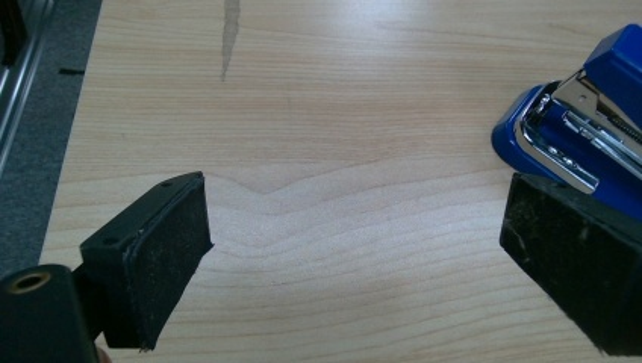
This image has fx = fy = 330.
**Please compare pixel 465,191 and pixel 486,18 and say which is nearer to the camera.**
Pixel 465,191.

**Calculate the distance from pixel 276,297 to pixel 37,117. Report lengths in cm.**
113.2 cm.

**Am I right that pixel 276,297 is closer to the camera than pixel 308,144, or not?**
Yep.

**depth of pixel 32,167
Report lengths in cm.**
85.5 cm.

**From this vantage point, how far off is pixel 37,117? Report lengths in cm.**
92.0 cm.

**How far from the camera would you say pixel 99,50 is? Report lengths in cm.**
17.8 cm.

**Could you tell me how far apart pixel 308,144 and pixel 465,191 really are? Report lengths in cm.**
8.1 cm.

